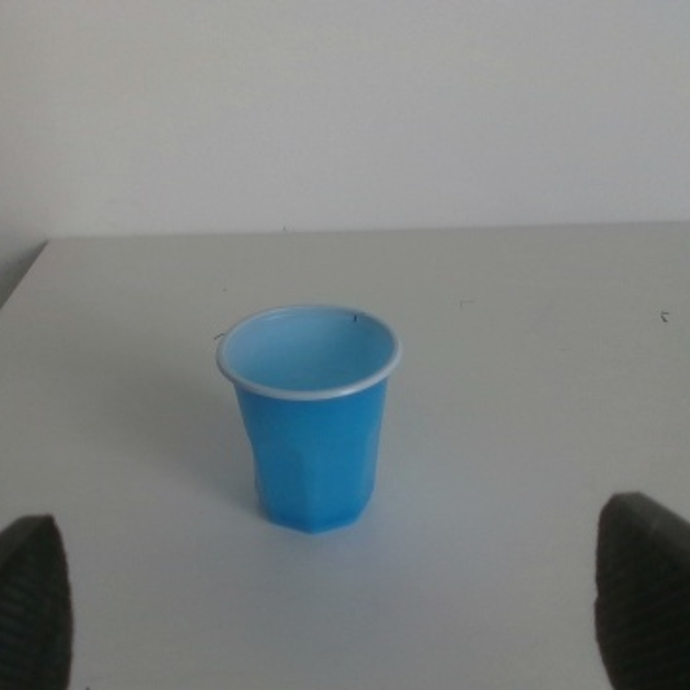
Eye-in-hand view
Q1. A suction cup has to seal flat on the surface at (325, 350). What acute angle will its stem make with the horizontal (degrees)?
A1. 7

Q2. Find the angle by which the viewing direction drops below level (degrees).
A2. 29

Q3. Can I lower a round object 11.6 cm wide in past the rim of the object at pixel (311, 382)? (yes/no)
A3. no

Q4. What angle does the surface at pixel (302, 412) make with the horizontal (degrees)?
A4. 80

